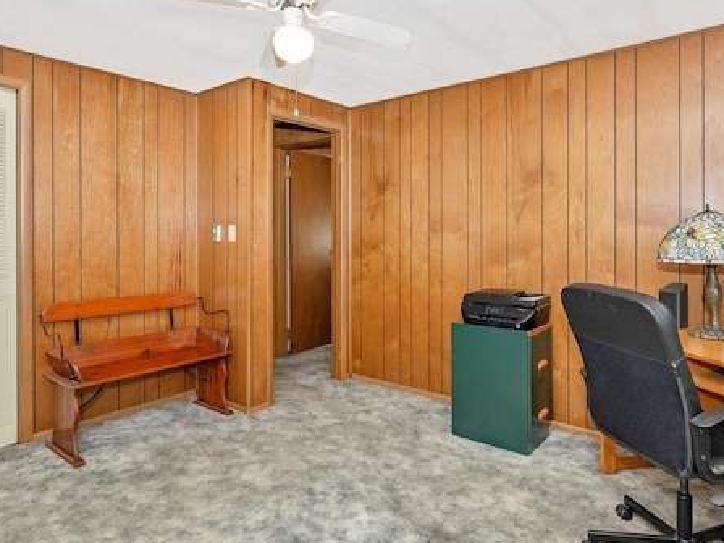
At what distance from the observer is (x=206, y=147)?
12.8 feet

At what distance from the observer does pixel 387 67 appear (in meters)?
3.31

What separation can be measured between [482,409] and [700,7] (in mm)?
2472

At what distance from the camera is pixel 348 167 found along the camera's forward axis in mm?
4467

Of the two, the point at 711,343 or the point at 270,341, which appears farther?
the point at 270,341

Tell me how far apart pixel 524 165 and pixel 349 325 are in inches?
81.3

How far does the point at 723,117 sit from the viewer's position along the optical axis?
275cm

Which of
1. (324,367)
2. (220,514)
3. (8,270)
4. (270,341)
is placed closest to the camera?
(220,514)

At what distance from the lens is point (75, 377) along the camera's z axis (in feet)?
9.67

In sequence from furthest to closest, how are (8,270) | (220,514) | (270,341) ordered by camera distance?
(270,341) → (8,270) → (220,514)

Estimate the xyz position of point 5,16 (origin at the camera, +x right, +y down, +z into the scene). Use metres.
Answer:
(-1.84, -1.32, 2.48)

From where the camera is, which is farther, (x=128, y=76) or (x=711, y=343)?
(x=128, y=76)

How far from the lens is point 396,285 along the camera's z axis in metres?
4.27

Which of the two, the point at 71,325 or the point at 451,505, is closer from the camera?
the point at 451,505

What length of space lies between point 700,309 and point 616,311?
1526 millimetres

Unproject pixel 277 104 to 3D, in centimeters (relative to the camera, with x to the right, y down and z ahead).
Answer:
(-65, -128, 374)

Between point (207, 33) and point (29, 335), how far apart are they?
2.16 metres

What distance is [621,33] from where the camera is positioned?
2.79 meters

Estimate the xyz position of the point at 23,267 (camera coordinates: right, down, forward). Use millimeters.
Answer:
(-2092, -30, 3051)

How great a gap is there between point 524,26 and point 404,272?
2.09m

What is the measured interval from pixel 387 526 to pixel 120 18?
2807mm

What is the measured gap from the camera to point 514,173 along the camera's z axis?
3.53m

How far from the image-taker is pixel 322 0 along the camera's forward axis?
91.5 inches
